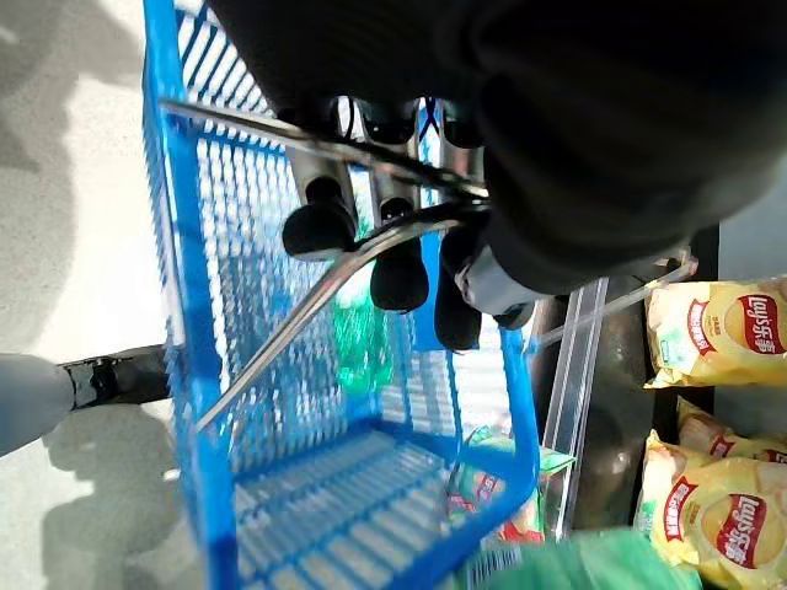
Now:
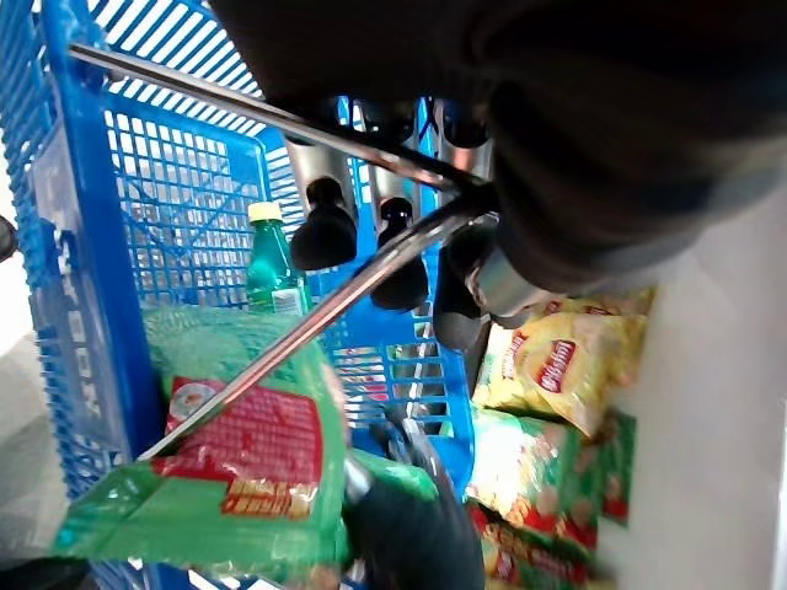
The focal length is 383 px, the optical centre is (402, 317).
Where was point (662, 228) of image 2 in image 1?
on the gripper
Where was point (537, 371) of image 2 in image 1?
[717, 534]
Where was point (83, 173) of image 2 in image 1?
moved
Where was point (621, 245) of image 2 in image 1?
on the gripper
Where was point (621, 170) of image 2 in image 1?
on the gripper
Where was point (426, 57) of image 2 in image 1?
on the gripper
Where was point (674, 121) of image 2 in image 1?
on the gripper
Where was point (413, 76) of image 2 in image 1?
on the gripper
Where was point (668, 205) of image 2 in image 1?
on the gripper
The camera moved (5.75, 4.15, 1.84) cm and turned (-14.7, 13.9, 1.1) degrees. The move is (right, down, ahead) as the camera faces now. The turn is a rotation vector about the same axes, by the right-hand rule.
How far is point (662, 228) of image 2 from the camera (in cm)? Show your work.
Same point in image 1: it moves with the camera, so can't triangulate
Depth ≈ 6.2 cm
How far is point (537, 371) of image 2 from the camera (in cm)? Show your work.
Same point in image 1: (717, 534)
Lens distortion: small
Corrected for the turn = (717, 534) rotated by (14.7, -13.9, -1.1) degrees = (568, 395)
Shift in x = 568 − 537 = 31 px
Pixels from centre = 568 − 402 = 166 px
Depth = (focal length × move right − pixels from centre × move ahead) ÷ shift = (383 × 5.75 − 166 × 1.84) ÷ 31 = (2202.25 − 305.44) ÷ 31 = 1896.81 ÷ 31 = 61.2 cm
